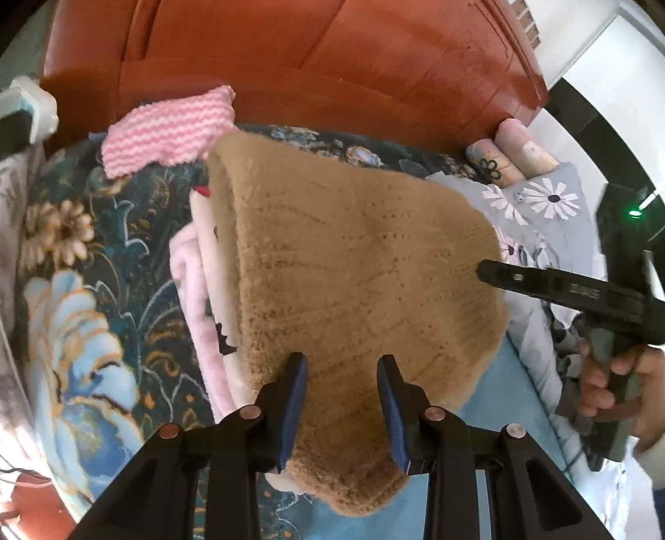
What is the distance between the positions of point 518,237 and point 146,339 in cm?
76.7

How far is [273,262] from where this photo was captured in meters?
0.124

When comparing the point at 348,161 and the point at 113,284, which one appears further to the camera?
the point at 348,161

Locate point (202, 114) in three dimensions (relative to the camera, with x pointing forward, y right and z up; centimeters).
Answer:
(28.8, -17.0, 20.8)

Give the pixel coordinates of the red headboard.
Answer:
[289,41]

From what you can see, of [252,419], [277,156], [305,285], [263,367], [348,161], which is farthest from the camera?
[348,161]

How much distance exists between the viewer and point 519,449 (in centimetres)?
4.9

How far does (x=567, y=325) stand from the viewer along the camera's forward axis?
428mm

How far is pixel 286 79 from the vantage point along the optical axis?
367mm

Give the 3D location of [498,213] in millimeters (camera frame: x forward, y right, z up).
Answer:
(604, 426, 153)

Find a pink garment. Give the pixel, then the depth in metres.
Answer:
[201,296], 0.148 metres

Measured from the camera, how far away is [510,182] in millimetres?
791

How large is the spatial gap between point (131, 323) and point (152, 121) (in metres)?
0.255

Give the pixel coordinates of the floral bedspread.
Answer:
(80,296)

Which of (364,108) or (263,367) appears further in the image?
(364,108)

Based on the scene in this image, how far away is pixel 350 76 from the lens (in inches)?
16.58

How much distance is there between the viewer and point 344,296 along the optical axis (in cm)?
14.1

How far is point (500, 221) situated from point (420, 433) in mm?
682

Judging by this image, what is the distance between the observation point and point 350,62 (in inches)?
15.23

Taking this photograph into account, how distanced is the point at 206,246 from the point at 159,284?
0.311 feet
